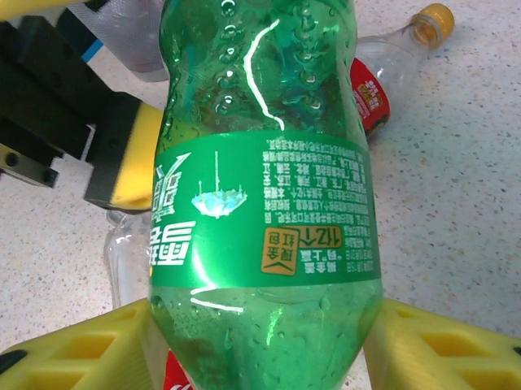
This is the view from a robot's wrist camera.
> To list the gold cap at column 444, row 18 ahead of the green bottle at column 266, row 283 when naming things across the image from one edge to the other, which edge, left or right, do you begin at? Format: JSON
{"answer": "right"}
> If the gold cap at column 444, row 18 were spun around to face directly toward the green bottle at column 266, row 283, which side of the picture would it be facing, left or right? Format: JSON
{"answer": "left"}
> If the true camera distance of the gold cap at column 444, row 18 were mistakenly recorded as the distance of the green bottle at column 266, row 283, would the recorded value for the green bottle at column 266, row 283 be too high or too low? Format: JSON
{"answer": "too high"}
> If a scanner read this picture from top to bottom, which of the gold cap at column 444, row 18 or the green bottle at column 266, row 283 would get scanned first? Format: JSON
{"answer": "the gold cap"}
